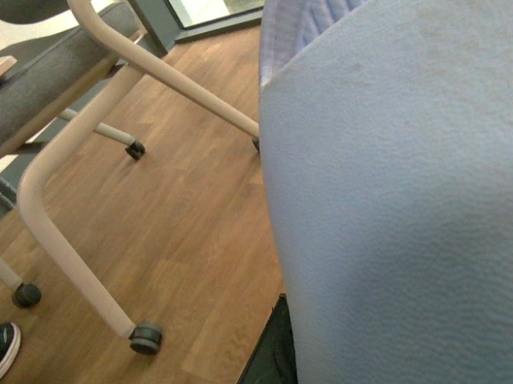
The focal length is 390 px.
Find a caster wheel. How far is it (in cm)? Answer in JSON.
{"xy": [146, 339], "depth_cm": 70.1}
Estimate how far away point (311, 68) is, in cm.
6.6
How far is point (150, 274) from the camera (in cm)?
84.9
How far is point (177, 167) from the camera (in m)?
1.140
